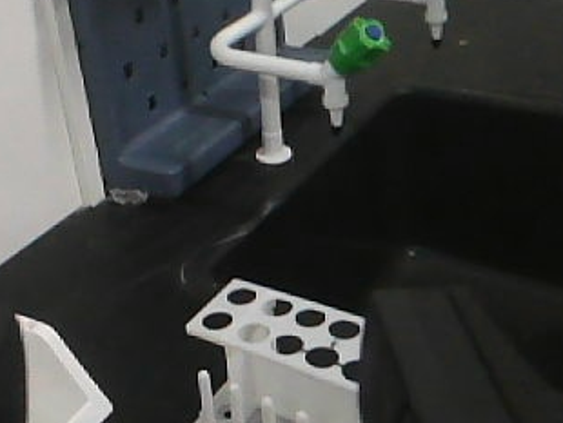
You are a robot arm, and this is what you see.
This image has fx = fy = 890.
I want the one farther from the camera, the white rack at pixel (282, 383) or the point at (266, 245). The point at (266, 245)
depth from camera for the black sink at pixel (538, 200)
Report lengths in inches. About 46.8 in
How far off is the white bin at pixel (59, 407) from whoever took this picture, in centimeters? About 69.1 cm
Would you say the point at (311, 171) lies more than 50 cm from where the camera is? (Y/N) Y
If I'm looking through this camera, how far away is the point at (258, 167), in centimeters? About 108.8 cm
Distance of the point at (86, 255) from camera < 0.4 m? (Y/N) N
